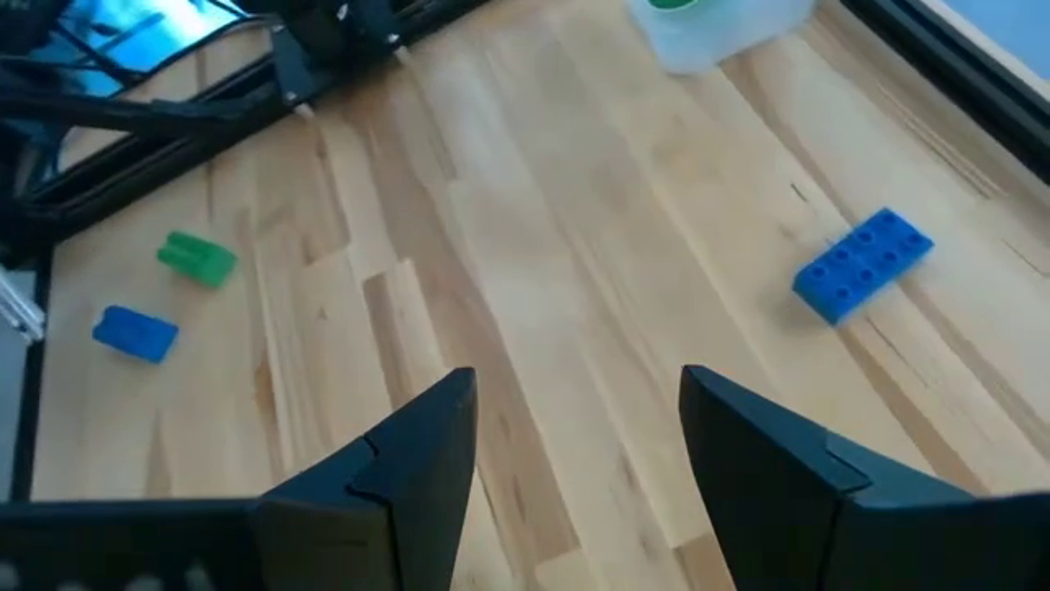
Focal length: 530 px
Input: If they were exactly equal in size, which would fill more of the frame: the green block at 187,253 or the blue block at 883,247?
(1) the blue block (2) the green block
Output: (1) the blue block
Input: If this photo were flipped top-to-bottom, on which side of centre would the green block at 187,253 be: left or right?
(1) left (2) right
Output: (1) left
Input: If this photo were rotated 180 degrees, which side would the blue block at 883,247 be on, right or left?
(1) left (2) right
Output: (1) left
Input: Should a person facing the camera turn right to look at the green block at 187,253?
(1) yes (2) no
Output: (1) yes
